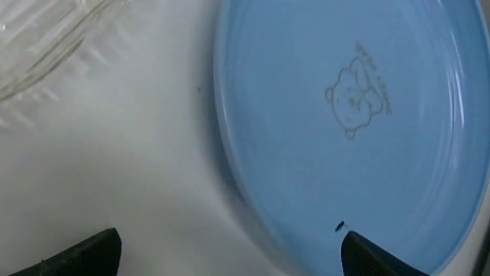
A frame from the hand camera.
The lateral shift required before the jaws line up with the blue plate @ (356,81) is 2.5 in right.
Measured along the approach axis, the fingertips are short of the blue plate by 3.9 in.
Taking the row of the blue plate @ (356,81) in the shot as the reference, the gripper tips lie below it.
